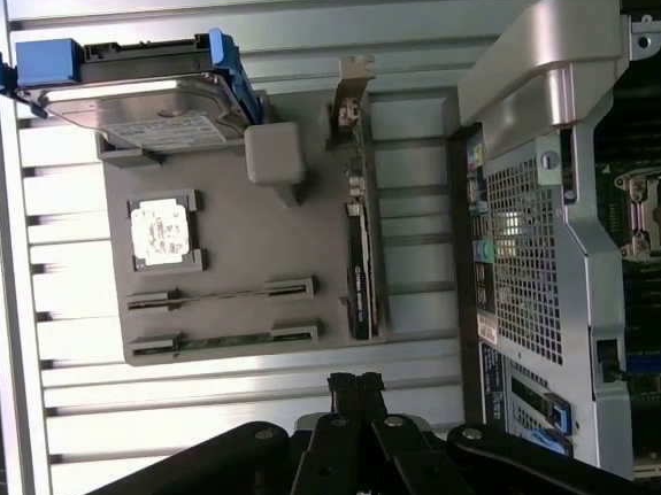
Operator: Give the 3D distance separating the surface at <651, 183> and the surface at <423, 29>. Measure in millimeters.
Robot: About 217 mm
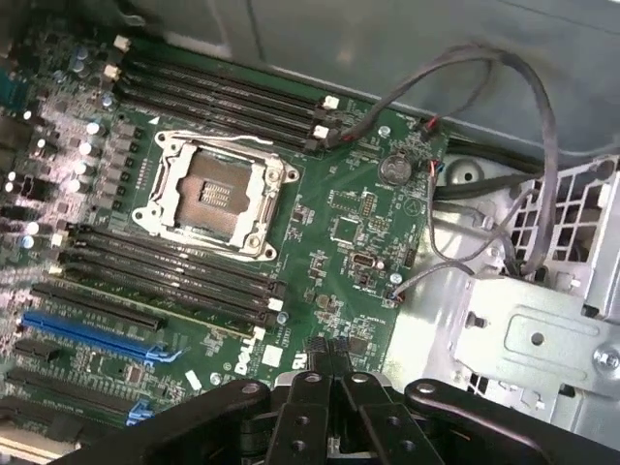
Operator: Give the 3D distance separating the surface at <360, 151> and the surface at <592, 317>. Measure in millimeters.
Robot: About 163 mm
